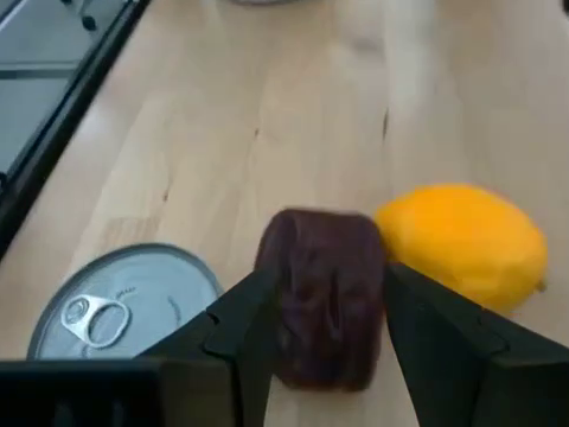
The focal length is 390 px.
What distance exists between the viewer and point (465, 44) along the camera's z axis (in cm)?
29.6

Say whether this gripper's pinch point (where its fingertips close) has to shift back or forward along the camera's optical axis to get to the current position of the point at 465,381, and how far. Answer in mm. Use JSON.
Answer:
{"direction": "back", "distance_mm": 45}

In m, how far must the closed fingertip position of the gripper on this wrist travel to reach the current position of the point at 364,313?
0.04

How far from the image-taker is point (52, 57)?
6.201 ft

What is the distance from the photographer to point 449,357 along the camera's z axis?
6.9cm

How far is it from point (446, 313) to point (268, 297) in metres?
0.04

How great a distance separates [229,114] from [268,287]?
0.22 meters

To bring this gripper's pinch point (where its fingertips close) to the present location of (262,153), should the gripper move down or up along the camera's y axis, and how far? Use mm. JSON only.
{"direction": "up", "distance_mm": 58}

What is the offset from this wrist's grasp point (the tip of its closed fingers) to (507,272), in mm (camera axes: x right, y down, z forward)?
(74, 6, 40)

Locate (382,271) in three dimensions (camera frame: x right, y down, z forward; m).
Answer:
(0.038, 0.022, 0.149)

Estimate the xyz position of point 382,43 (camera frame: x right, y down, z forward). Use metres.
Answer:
(0.080, -0.139, 0.309)

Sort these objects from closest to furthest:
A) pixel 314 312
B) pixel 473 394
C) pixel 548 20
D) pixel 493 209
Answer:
pixel 473 394
pixel 314 312
pixel 493 209
pixel 548 20

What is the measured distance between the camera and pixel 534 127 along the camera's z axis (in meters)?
0.24

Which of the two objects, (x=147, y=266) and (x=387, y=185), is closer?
(x=147, y=266)

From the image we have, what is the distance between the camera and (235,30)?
1.130ft

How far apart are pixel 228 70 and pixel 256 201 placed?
13.5 cm

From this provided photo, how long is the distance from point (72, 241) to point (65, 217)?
2.1cm

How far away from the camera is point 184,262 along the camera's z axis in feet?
0.55

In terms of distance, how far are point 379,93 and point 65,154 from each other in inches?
9.09

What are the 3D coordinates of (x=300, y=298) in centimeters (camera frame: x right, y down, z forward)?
(0.6, 3.1, 14.0)

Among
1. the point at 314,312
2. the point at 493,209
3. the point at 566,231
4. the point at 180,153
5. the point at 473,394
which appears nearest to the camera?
the point at 473,394

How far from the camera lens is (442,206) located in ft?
0.54

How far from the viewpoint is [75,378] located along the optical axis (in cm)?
3.5

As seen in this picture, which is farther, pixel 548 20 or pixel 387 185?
pixel 548 20

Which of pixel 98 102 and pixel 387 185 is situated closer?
pixel 387 185

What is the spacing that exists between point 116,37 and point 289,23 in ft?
0.52

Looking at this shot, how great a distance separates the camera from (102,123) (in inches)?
11.58
